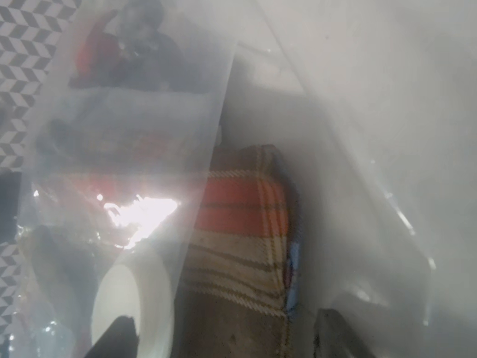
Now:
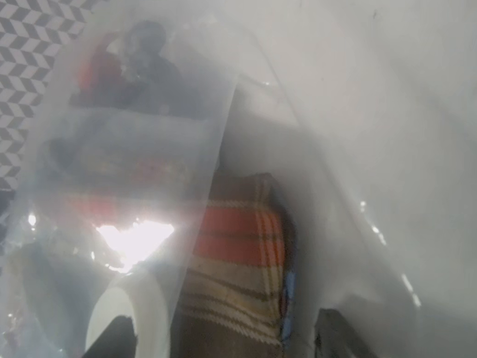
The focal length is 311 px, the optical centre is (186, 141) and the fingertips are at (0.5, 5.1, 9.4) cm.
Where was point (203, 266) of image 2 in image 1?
[205, 239]
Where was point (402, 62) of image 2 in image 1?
[414, 13]
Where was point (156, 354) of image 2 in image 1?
[160, 330]
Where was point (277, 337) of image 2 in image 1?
[281, 308]
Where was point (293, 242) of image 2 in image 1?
[297, 212]
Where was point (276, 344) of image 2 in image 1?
[280, 316]
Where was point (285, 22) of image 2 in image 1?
out of view
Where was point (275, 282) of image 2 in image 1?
[278, 252]
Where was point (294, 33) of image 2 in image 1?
out of view
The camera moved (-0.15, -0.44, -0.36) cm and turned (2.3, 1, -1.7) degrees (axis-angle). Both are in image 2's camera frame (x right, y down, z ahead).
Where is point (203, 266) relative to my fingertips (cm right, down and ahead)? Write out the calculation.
Same point in image 1: (205, 239)
Lens distortion: small, but non-square pixels can throw off triangulation
Depth by eye ≈ 12.3 cm
Right of the camera ≈ 0.7 cm
Down from the camera ≈ 4.6 cm
From the fingertips = (right, down, depth) − fingertips = (0.7, 4.6, 12.3) − (0.5, 5.1, 9.4) = (0.2, -0.5, 2.9) cm
Between the fingers? no
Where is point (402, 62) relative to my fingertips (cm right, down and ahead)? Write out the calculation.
Same point in image 1: (414, 13)
Lens distortion: small, but non-square pixels can throw off triangulation
Depth by eye ≈ 7.7 cm
Right of the camera ≈ 5.3 cm
Down from the camera ≈ -1.8 cm
From the fingertips = (right, down, depth) − fingertips = (5.3, -1.8, 7.7) − (0.5, 5.1, 9.4) = (4.8, -6.9, -1.7) cm
Between the fingers? no
